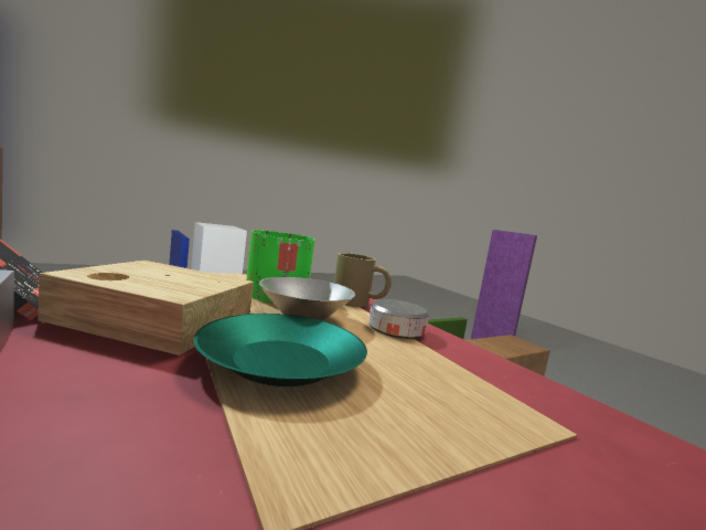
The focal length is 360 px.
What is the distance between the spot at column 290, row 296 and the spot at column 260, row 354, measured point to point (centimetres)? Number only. 9.7
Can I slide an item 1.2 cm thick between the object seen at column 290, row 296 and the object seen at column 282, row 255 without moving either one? No
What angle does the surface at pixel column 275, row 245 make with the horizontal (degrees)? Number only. 90
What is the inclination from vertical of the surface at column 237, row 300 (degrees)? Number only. 0
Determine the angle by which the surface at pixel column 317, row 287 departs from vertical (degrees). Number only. 41
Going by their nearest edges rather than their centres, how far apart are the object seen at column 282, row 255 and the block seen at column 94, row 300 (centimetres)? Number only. 8.8
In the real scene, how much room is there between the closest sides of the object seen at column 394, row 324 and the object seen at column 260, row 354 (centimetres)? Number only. 8.9
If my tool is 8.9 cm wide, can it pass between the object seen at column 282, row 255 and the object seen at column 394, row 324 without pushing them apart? Yes
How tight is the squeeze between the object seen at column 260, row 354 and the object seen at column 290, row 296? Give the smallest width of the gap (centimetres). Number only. 1.5
